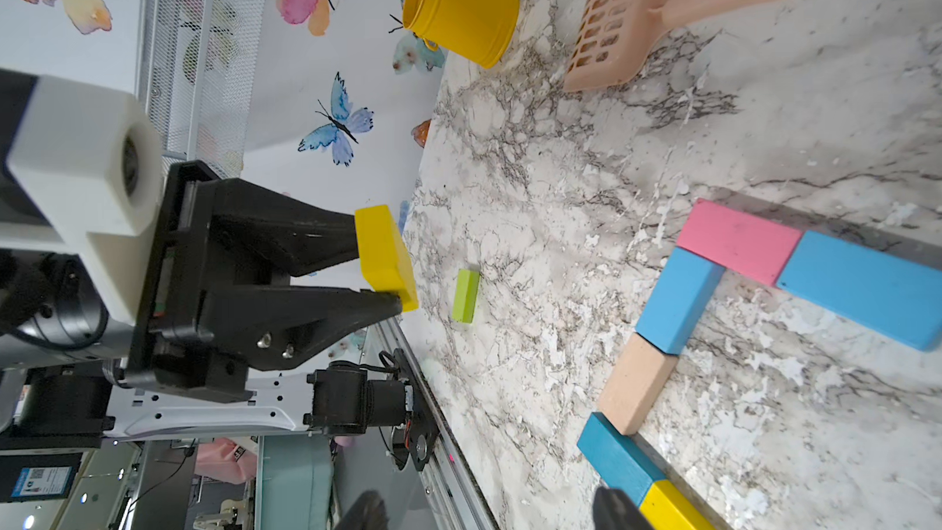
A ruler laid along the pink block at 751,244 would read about 56 millimeters.
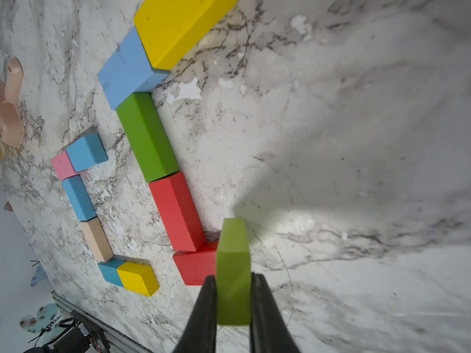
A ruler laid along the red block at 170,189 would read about 60 millimeters.
